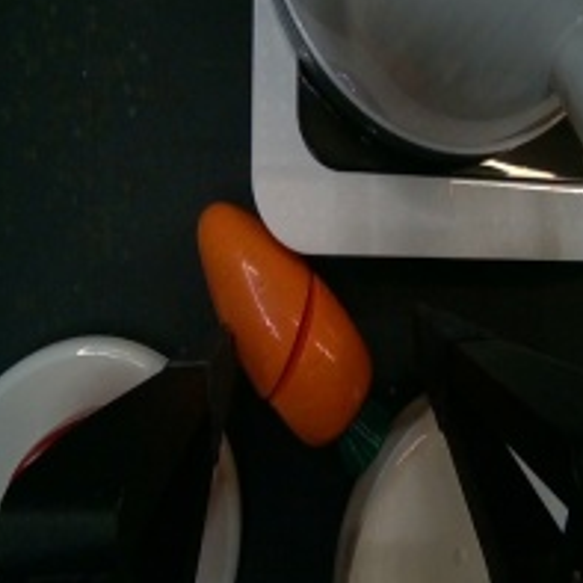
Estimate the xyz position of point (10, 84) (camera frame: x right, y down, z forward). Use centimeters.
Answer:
(-9.9, -5.5, 16.5)

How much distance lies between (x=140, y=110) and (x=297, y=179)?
0.064m

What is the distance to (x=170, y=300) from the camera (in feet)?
0.563

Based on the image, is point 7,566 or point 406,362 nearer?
point 7,566

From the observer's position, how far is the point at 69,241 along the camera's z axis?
0.550 feet

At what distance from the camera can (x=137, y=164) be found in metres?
0.169

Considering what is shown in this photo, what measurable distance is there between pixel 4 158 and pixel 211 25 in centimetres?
8.1

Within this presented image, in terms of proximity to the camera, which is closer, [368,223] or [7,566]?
[7,566]

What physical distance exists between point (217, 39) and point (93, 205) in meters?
0.064

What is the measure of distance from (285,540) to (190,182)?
0.350 ft

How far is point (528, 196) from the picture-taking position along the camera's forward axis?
0.159 metres

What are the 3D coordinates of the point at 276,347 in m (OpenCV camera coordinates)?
(-0.004, 0.013, 0.144)

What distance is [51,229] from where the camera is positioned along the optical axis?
0.167 metres

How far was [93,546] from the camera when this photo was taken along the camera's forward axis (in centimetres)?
7.2

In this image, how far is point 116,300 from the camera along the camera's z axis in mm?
170

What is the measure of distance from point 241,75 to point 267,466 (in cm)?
11.0

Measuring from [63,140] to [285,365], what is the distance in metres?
0.100

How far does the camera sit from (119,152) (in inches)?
6.64

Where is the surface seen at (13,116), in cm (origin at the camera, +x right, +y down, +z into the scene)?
(-9.8, -4.6, 16.5)

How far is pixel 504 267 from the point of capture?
18.3 cm

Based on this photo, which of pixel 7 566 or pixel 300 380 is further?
pixel 300 380
